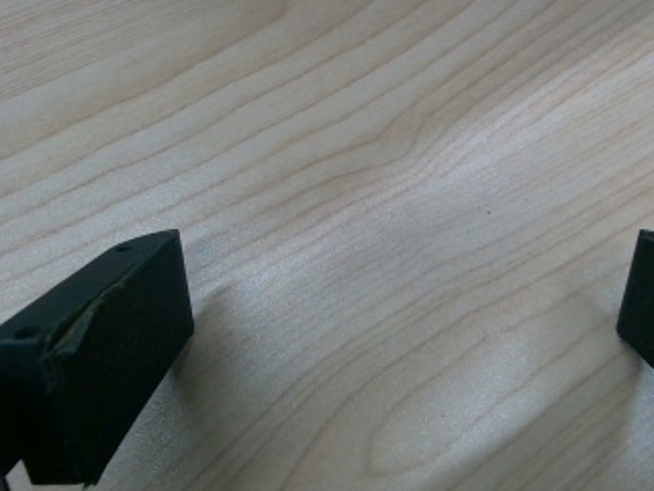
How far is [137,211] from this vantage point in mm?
150

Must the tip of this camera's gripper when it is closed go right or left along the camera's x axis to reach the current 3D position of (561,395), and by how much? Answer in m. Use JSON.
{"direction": "right", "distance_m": 0.046}

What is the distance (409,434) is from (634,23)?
0.18 meters

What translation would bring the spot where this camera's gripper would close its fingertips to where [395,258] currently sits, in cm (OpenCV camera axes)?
(0.1, -0.3, 2.6)

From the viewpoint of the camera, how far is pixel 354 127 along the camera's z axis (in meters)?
0.16

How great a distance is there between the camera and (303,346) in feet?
0.43

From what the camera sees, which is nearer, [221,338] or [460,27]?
[221,338]

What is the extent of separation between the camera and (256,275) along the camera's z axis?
0.14 metres

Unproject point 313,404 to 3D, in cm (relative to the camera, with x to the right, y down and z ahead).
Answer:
(-0.3, 4.4, 12.4)

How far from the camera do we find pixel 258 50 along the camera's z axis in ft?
0.57

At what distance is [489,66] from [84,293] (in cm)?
15.6

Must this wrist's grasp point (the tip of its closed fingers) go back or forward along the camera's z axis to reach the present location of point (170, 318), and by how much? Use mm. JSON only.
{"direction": "back", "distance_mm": 20}

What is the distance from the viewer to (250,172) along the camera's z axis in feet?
0.50

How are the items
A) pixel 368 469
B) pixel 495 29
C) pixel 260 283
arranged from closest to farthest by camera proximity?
pixel 368 469, pixel 260 283, pixel 495 29

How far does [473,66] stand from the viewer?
165 mm

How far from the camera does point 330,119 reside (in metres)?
0.16

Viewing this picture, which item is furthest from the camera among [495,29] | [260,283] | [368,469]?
[495,29]

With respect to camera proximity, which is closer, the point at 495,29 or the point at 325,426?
the point at 325,426

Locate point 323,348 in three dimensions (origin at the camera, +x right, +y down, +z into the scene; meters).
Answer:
(-0.001, 0.030, 0.129)

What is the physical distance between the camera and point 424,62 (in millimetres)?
167

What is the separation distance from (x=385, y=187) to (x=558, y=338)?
72 mm

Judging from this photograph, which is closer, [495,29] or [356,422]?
[356,422]

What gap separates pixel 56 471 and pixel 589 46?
0.679ft

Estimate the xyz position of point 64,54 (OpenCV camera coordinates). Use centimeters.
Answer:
(-10.0, -7.3, 17.9)

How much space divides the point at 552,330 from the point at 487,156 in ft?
0.20

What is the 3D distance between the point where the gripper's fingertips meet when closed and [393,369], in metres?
0.03

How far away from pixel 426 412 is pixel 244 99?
0.12 metres
